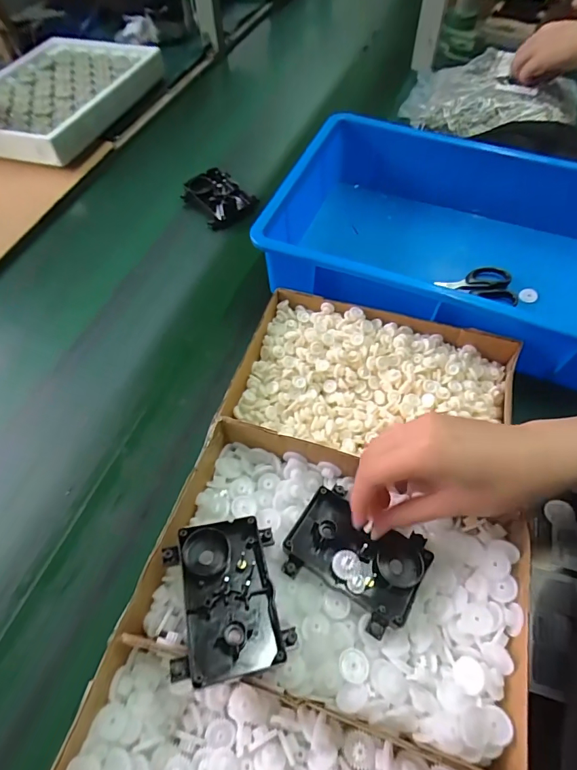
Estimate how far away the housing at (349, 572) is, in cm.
33.3
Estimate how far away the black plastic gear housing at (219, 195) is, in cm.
62.8
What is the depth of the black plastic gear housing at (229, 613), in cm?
30.2
